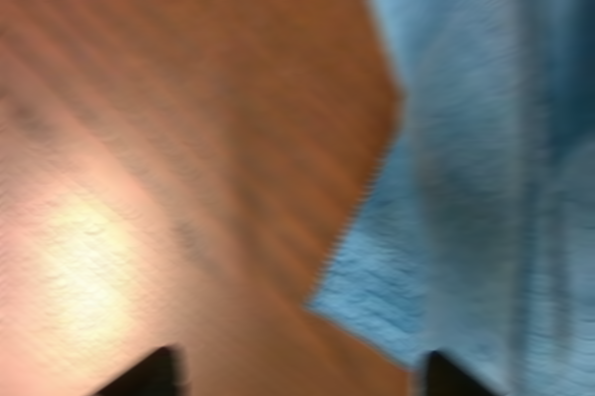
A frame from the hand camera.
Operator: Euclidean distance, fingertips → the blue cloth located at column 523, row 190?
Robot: approx. 0.135 m
